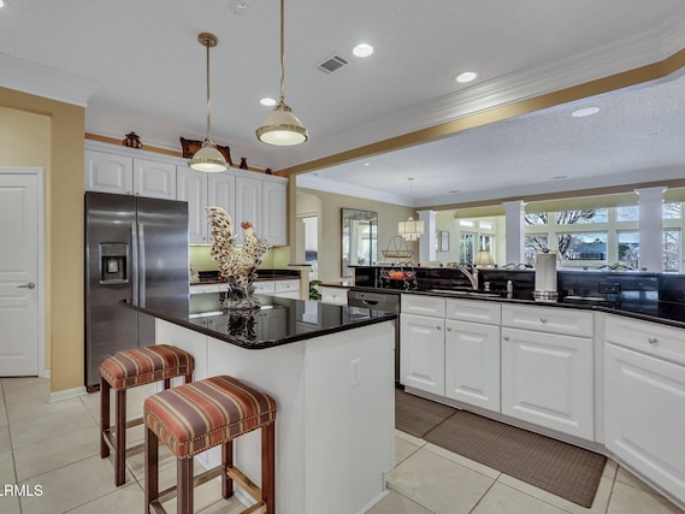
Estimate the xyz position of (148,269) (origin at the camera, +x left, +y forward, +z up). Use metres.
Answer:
(1.95, 3.47, -0.12)

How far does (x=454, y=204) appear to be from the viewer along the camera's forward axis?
28.6ft

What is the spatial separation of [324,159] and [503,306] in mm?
3083

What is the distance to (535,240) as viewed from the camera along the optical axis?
11172mm

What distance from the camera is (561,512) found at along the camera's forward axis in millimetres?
1738

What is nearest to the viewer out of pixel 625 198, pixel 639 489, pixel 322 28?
pixel 639 489

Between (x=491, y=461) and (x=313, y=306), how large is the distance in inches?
56.3

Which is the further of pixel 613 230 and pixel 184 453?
pixel 613 230

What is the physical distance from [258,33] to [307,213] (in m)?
5.12

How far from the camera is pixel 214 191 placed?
4460 mm

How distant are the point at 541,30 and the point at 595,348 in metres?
2.10

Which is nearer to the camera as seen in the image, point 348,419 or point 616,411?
point 348,419

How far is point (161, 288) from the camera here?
3.57m

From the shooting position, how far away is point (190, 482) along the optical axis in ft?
4.09

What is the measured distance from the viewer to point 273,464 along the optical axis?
1.49 meters

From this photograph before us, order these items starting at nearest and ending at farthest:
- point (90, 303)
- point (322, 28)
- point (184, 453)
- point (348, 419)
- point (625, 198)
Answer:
point (184, 453)
point (348, 419)
point (322, 28)
point (90, 303)
point (625, 198)

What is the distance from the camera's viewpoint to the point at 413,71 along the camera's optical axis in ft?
9.58

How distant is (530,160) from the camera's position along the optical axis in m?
5.66

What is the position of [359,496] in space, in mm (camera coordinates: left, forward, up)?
(-79, 1684, -1147)

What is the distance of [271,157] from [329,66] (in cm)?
262

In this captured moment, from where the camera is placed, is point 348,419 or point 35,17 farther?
point 35,17

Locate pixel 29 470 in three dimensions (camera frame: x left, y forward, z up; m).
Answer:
(1.81, 1.98, -1.23)

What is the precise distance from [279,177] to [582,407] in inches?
174
